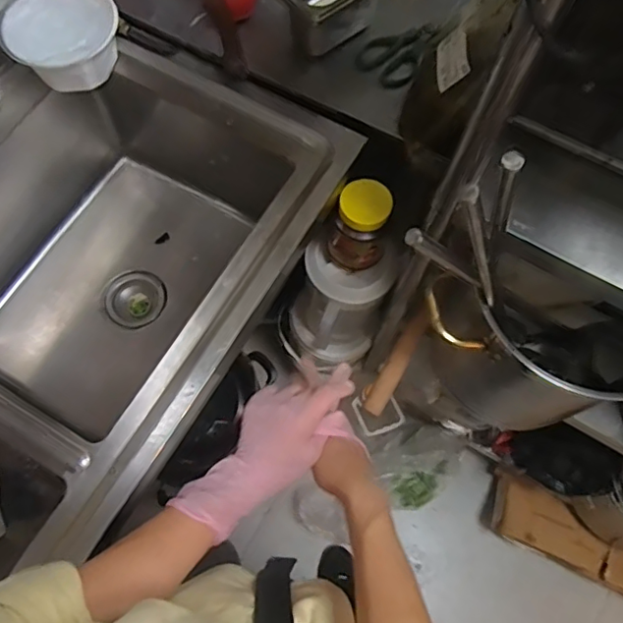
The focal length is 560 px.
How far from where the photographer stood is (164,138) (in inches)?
46.86

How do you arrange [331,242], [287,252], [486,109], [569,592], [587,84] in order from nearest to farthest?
[486,109] → [587,84] → [287,252] → [331,242] → [569,592]

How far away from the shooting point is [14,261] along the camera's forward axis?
1.039m

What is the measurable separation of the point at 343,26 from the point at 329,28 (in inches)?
0.87

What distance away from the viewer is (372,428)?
46.05 inches

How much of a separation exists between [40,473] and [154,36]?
28.97 inches

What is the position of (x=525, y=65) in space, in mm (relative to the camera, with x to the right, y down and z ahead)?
(181, -208, 497)

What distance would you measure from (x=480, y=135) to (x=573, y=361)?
17.68 inches

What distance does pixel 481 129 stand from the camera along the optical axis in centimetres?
56.4

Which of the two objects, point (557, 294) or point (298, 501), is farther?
point (298, 501)

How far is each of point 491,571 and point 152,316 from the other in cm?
100.9

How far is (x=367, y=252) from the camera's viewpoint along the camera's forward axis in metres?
0.899

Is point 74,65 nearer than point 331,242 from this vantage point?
Yes

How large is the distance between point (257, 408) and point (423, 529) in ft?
3.227

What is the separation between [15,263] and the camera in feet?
3.419

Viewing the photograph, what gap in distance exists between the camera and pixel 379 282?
3.186ft

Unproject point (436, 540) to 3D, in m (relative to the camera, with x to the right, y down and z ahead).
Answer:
(0.305, 0.563, 1.357)

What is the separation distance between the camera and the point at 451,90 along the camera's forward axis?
78.3 centimetres

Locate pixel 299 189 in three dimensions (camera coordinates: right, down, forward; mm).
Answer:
(-19, -174, 819)

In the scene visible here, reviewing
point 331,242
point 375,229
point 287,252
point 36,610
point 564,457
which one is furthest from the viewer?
point 564,457

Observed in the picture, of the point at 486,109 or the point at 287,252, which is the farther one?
the point at 287,252

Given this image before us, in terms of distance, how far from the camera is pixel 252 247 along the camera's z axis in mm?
785

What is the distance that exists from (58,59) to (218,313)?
1.442ft
